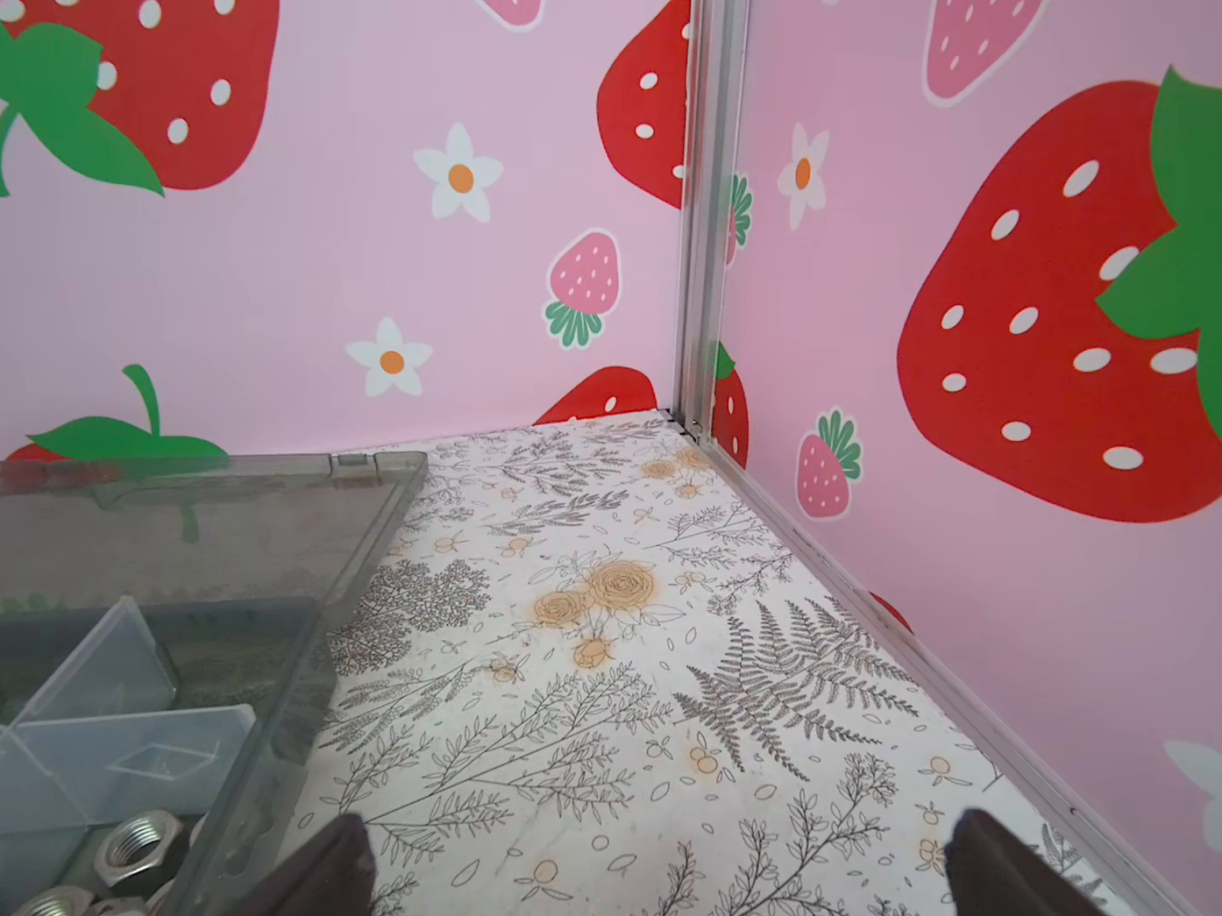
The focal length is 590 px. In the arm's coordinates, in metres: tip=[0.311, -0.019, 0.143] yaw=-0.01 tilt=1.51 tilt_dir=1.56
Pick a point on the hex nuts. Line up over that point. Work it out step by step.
Hex nuts: at (143, 842)
Spot straight below the gripper: below the picture
Offset right in the picture ≈ -0.185 m
Offset up in the picture ≈ 0.077 m
Picture right, in the arm's axes = (cos(yaw), sin(yaw)) = (cos(-0.01), sin(-0.01)) = (1.000, -0.010)
Picture up, in the arm's axes = (-sin(yaw), cos(yaw)) = (0.010, 1.000)
Move = offset right × picture right + offset up × picture up = -0.185 × (1.000, -0.010) + 0.077 × (0.010, 1.000) = (-0.184, 0.079) m
New position = tip + move = (0.311, -0.019) + (-0.184, 0.079) = (0.127, 0.060) m
Length of the move = √((-0.184)² + 0.079²) = 0.200 m
Lined up before the move (within 0.02 m)? 0.200 ≥ 0.02, so no
